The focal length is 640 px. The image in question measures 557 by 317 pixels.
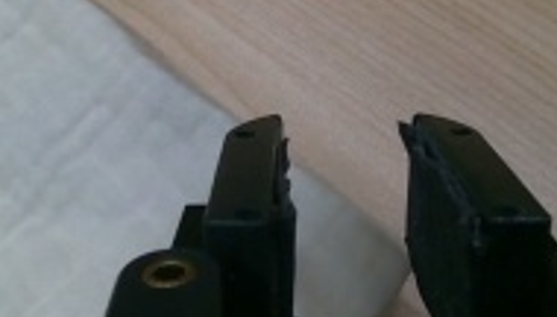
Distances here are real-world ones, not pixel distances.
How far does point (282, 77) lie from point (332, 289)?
0.055 m

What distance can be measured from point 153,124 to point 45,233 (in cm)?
3.4

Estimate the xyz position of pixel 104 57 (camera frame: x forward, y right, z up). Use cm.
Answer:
(16.2, -4.4, 2.6)

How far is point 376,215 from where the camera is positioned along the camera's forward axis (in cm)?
13.7

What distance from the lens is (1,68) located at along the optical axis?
163 mm

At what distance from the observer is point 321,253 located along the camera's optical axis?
113mm

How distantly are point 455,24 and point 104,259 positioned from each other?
100mm

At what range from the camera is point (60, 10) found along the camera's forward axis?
169 mm

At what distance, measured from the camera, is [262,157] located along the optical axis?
0.087 m

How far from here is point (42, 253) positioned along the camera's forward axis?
0.142 meters

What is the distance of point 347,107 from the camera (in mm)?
150

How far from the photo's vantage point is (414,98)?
14.9 cm

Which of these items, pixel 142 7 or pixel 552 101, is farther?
pixel 142 7

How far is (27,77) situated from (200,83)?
0.045 m

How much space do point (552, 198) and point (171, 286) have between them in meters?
0.099

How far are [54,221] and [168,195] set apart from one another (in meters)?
0.026

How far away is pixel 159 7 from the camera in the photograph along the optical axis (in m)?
0.166

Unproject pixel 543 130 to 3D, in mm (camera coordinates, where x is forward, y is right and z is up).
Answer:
(143, 60, 6)

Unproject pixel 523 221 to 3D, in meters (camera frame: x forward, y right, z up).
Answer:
(0.070, 0.027, -0.007)
